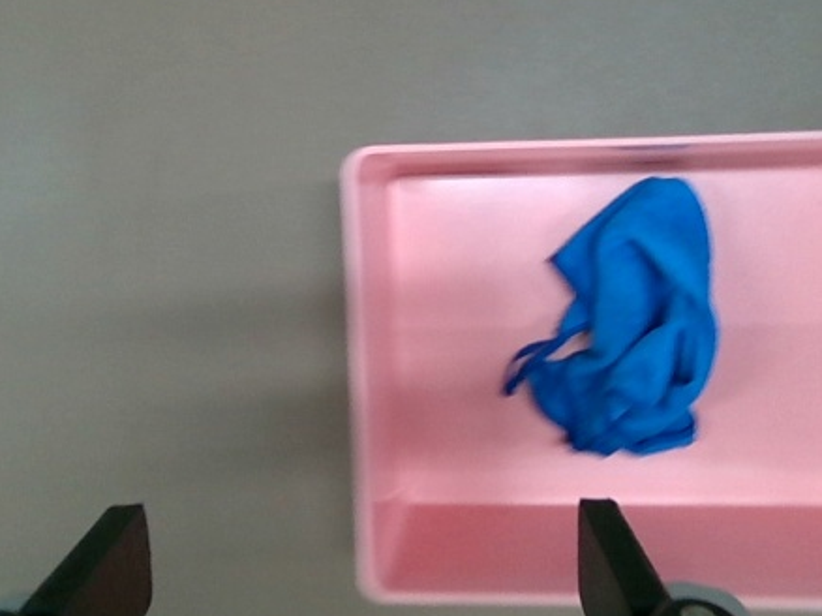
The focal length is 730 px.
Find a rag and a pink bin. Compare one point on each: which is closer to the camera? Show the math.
Rag: at (633, 340), depth ≈ 41.9 cm
Pink bin: at (357, 359), depth ≈ 38.0 cm
Depths: 38.0 < 41.9
Answer: pink bin
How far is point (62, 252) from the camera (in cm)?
48.6
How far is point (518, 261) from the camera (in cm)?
45.8
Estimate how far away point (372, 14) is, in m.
0.451
